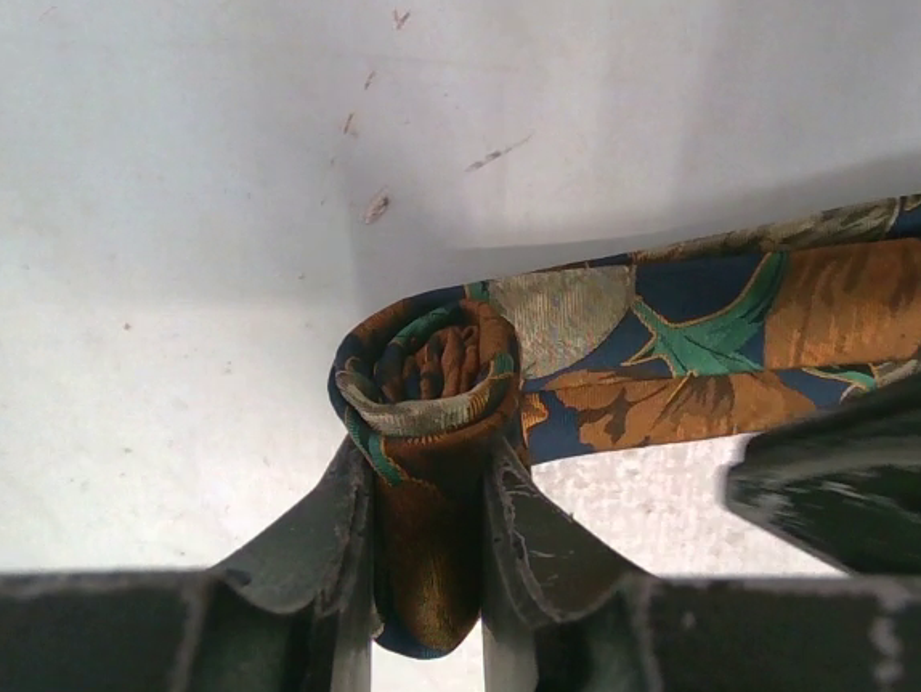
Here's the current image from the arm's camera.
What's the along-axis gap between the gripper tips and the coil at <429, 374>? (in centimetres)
0.6

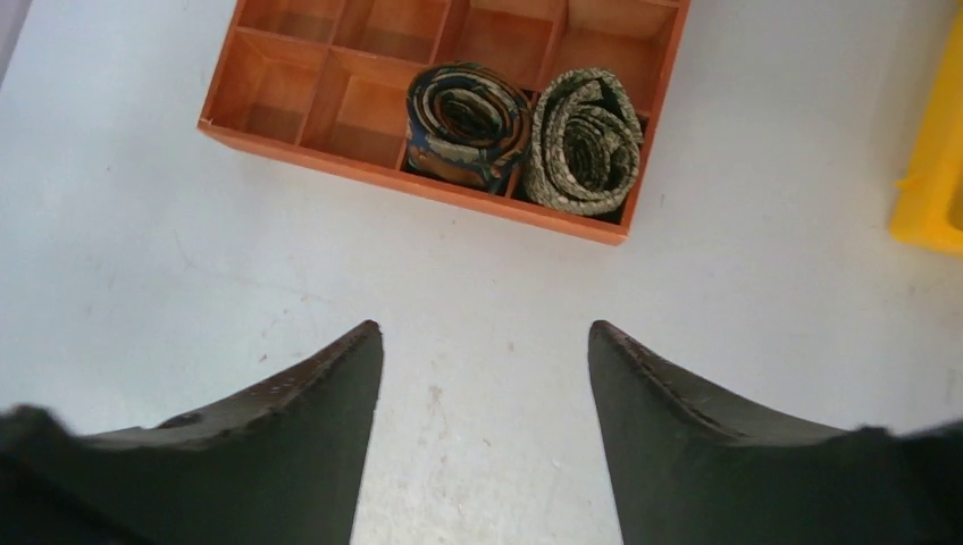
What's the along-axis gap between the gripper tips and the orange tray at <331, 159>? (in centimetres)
22.0

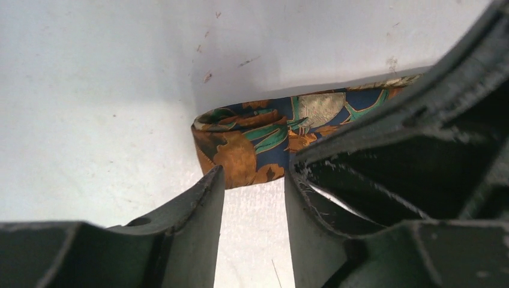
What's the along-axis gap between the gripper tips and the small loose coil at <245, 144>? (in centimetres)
2.5

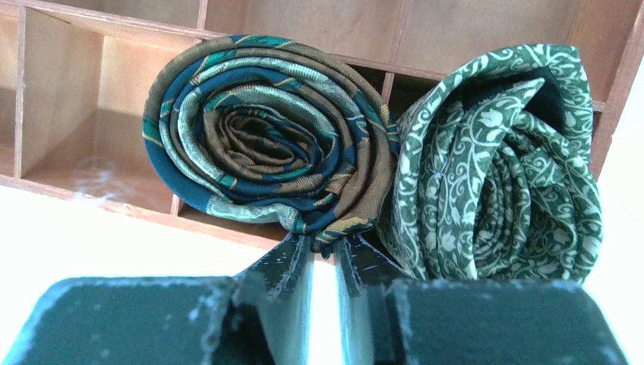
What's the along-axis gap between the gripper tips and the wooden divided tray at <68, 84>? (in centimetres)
7.0

